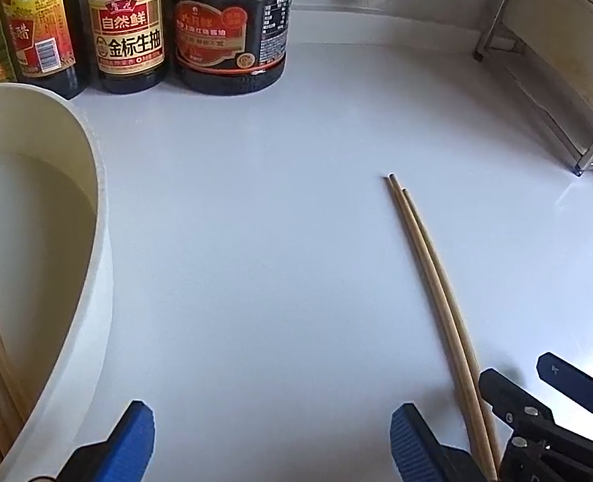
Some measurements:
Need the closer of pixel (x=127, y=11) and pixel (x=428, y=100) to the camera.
Between pixel (x=127, y=11) and pixel (x=428, y=100), the one more in the foreground is pixel (x=127, y=11).
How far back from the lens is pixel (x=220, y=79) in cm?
The distance between the lens and pixel (x=220, y=79) is 32.6cm.
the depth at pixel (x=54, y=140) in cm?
Pixel (x=54, y=140) lies at roughly 22.1cm from the camera.
